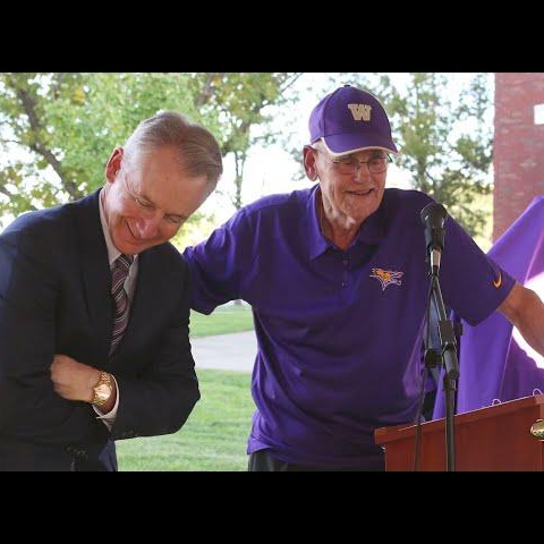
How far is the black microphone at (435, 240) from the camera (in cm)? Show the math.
Edges: (433, 201), (433, 269)
Real span parallel to the image plane ≈ 16.0 cm
Apparent span = 269 − 201 = 68 px
Focal length ≈ 890 px
Distance = focal length × real span / apparent span = 890 × 16.0 / 68 = 209.4 cm
